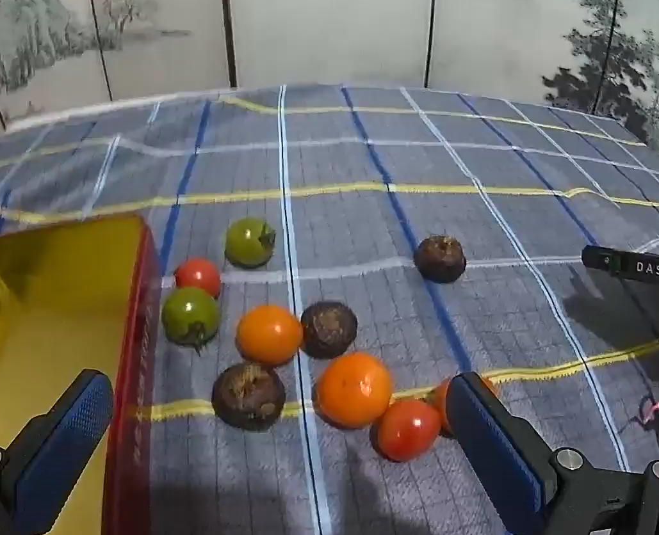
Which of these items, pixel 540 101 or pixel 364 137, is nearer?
pixel 364 137

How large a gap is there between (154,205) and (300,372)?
224mm

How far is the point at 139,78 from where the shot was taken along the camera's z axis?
0.953m

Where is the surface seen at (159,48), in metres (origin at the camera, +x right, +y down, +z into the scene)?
(-0.442, -0.596, 0.872)

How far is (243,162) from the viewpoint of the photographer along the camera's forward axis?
0.393 meters

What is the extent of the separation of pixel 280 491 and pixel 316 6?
3.049 ft

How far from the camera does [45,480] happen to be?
0.057 metres

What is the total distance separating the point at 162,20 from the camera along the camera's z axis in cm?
81.0

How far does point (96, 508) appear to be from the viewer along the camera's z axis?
0.154 m

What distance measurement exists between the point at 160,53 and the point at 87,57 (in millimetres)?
298

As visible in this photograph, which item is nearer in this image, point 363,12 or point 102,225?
point 102,225

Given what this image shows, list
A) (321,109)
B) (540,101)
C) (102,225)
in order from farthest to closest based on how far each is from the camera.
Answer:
(540,101) > (321,109) > (102,225)

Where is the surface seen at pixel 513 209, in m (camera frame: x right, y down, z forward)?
(0.173, -0.052, 0.336)

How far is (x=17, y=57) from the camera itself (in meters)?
0.850

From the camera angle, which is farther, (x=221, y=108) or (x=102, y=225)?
(x=221, y=108)

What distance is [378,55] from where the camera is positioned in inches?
34.13

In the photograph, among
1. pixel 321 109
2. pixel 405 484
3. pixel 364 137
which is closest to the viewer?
pixel 405 484

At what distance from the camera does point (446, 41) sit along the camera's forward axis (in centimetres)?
83.5

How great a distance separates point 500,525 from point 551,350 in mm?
120

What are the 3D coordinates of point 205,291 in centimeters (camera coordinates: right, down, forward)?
(-7.5, 1.5, 23.0)

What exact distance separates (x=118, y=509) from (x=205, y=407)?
3.48 inches

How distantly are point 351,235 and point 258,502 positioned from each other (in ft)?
0.675

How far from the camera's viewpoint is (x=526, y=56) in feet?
2.653
